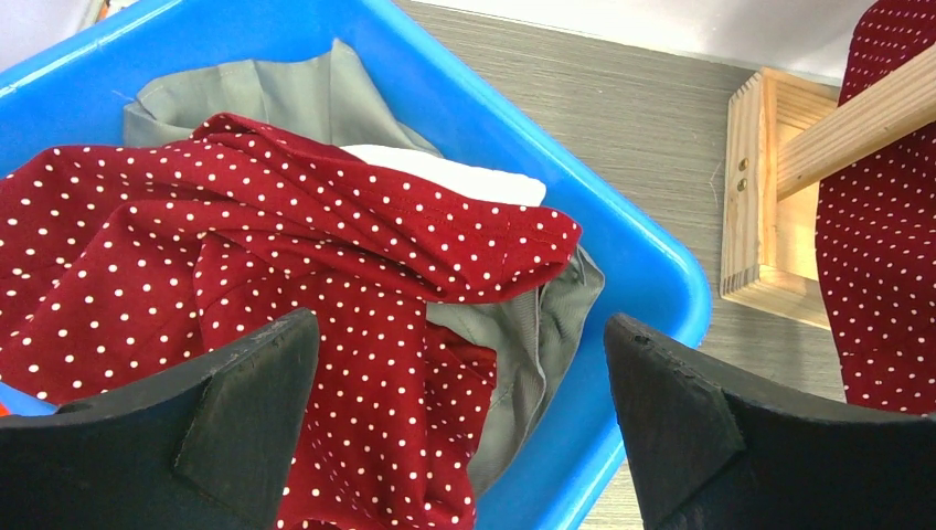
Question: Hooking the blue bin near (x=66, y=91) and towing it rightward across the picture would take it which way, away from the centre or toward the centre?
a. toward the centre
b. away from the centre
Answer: a

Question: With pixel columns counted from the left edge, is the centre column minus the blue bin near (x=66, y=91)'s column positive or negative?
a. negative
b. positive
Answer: b

